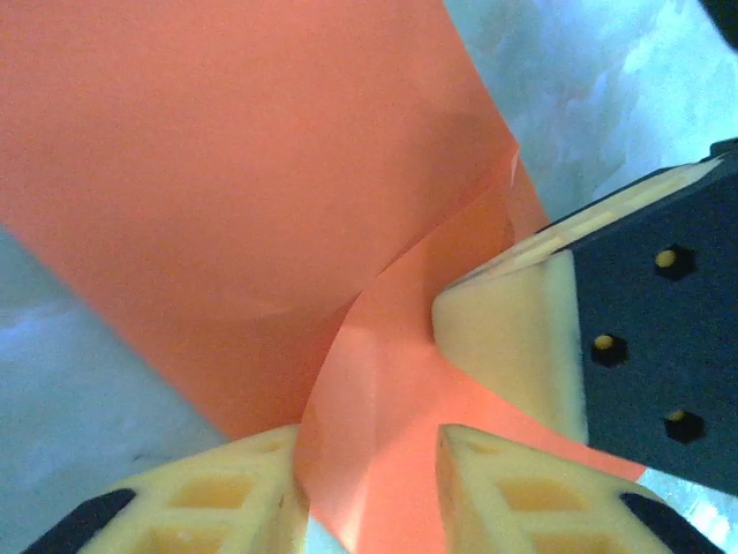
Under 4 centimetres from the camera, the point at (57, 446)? nope
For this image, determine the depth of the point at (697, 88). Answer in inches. Depth: 6.3 inches.
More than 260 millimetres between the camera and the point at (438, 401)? nope
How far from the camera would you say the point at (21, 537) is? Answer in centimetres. 7.5 centimetres or so.
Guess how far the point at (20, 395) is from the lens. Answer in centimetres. Approximately 7.3 centimetres.
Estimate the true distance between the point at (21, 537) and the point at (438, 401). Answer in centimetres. Straight line: 8.7 centimetres.
